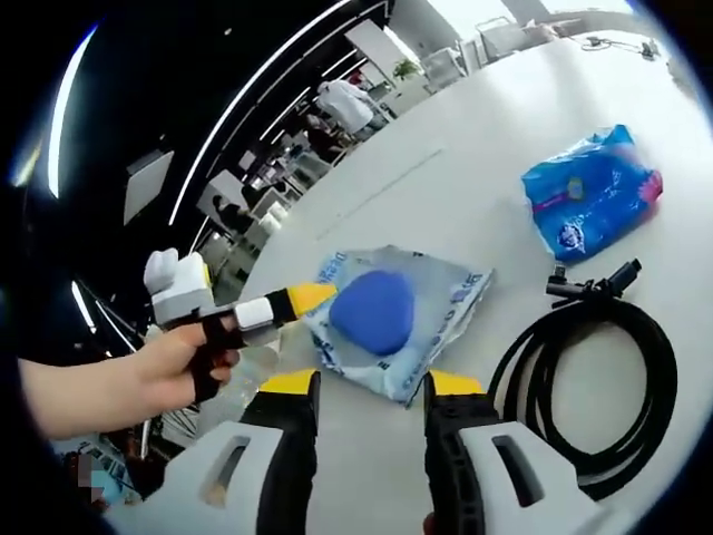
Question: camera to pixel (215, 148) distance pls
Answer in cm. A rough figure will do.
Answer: 380 centimetres

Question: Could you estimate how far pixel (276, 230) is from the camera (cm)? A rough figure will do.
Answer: 93 centimetres

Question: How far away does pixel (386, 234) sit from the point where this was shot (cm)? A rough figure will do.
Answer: 29 centimetres

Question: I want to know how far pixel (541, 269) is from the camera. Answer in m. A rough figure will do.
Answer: 0.13 metres

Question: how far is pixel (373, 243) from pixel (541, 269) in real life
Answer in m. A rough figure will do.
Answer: 0.21 metres

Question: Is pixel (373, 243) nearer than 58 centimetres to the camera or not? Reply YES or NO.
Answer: YES

